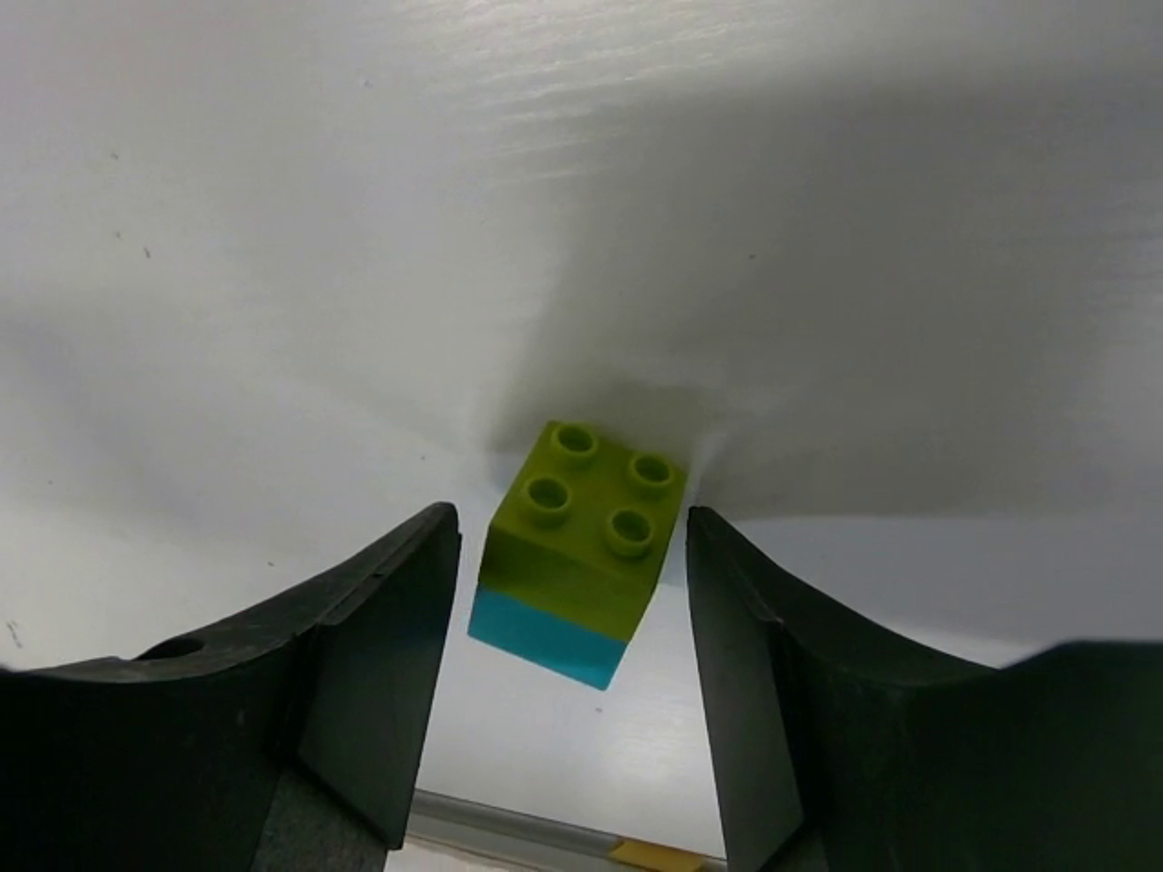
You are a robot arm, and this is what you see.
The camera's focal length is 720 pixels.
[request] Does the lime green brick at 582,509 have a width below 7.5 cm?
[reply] yes
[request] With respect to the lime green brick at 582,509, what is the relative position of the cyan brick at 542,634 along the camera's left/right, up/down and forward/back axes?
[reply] left by 0.8 cm, down by 2.6 cm, forward by 0.8 cm
